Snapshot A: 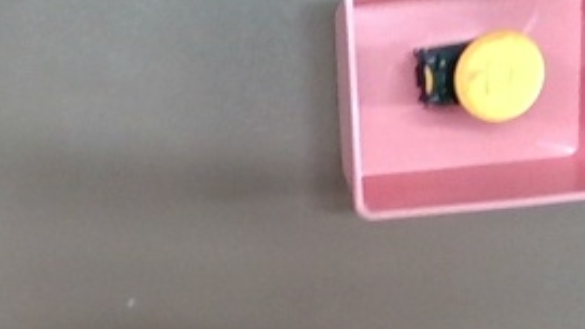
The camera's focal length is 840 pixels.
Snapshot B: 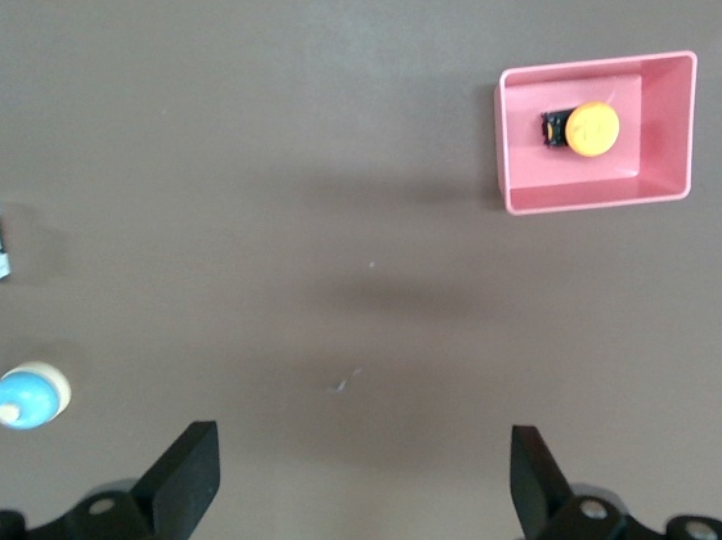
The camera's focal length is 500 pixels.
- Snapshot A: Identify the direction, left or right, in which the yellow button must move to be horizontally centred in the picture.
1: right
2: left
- 2
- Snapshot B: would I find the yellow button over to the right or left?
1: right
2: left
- 1
